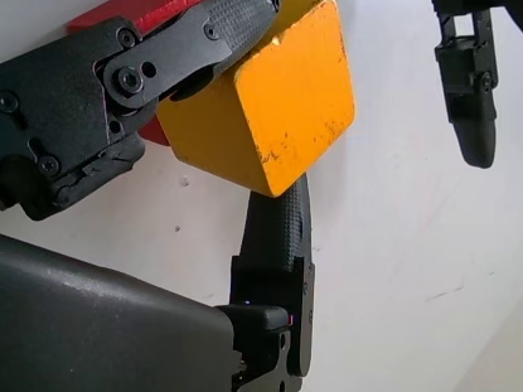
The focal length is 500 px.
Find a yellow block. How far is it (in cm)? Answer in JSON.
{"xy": [255, 129], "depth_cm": 12.6}
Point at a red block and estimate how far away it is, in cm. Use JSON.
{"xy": [151, 3], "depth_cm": 17.3}
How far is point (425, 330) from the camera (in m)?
0.492
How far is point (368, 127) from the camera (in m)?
0.340
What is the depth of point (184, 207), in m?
0.254
